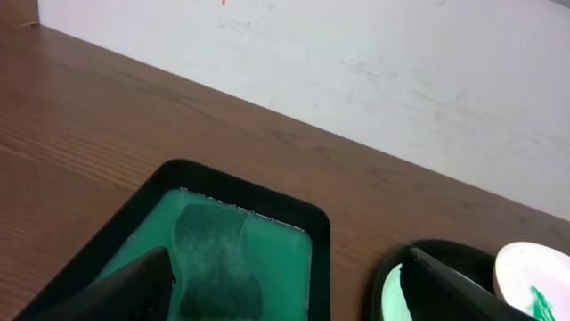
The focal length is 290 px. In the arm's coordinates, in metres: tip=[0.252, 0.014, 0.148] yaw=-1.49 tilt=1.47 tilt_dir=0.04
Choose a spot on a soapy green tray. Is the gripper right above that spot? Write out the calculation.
Soapy green tray: pixel (181, 174)
Where the gripper would land: below the picture
Offset right in the picture ~ -0.074 m
Offset up in the picture ~ 0.200 m
Picture right, in the arm's axes = (cos(yaw), sin(yaw)) = (cos(-1.49), sin(-1.49)) = (0.081, -0.997)
Picture up, in the arm's axes = (-sin(yaw), cos(yaw)) = (0.997, 0.081)
Move = offset right * picture right + offset up * picture up = -0.074 * (0.081, -0.997) + 0.200 * (0.997, 0.081) = (0.193, 0.090) m
Goal = tip + move = (0.252, 0.014) + (0.193, 0.090) = (0.445, 0.104) m
Distance to move = sqrt(0.193**2 + 0.090**2) = 0.213 m
Lined up (within 0.02 m)? 0.213 >= 0.02, so no
